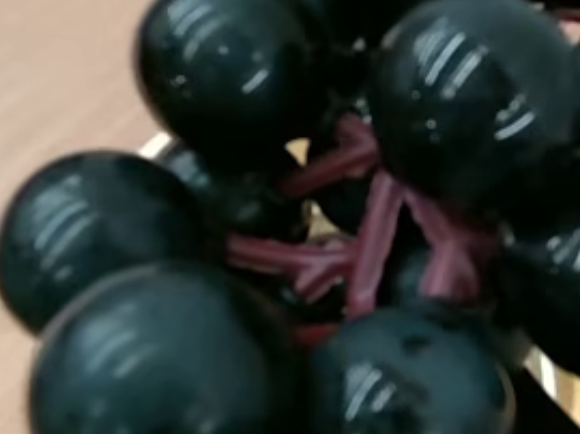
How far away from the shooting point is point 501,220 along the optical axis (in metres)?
0.089

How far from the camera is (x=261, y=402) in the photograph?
0.073 m

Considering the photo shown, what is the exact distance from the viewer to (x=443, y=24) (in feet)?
0.263

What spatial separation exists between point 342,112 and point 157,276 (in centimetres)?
3.5

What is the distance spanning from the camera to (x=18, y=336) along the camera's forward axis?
29.0cm

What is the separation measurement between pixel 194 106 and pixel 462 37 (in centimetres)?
3.1

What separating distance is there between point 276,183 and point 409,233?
18 millimetres

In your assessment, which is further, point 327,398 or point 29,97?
point 29,97

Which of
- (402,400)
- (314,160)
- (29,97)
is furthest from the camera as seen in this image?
(29,97)

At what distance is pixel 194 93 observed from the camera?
0.303 feet

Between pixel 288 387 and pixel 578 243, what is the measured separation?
0.106 ft

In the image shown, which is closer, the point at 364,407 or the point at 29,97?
the point at 364,407

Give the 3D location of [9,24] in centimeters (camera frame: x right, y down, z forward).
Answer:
(-10.0, -7.0, 31.8)

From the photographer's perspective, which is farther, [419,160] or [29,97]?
[29,97]

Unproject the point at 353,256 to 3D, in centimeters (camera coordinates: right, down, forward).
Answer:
(0.7, 0.4, 9.6)

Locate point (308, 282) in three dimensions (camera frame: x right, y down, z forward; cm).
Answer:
(0.2, 0.8, 9.9)

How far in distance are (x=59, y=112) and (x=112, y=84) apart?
0.067ft

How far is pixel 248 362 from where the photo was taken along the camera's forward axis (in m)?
0.073

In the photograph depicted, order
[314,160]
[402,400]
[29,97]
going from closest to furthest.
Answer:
[402,400] < [314,160] < [29,97]

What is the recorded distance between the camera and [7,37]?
0.317 m

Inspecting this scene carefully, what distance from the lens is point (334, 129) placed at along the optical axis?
0.329 feet

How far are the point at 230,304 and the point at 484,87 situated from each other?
3.1cm

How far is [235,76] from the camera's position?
91 millimetres
